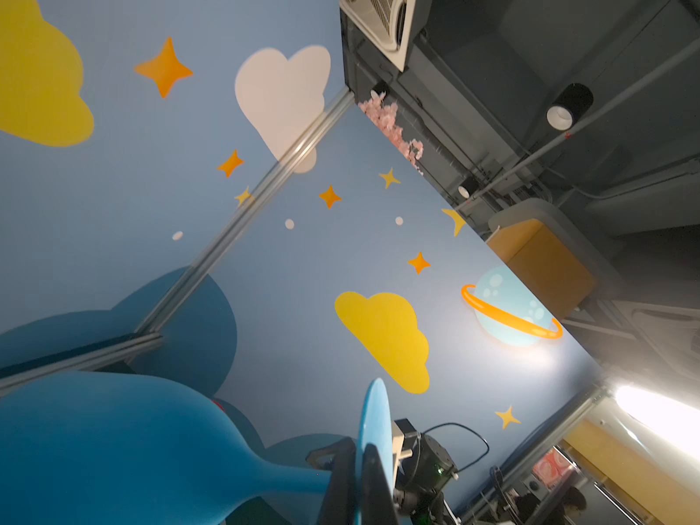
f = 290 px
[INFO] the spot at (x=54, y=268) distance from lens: 0.46 m
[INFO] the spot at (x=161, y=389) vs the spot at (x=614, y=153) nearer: The spot at (x=161, y=389)
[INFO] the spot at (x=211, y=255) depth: 0.83 m
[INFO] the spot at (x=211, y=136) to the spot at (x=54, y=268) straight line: 0.31 m
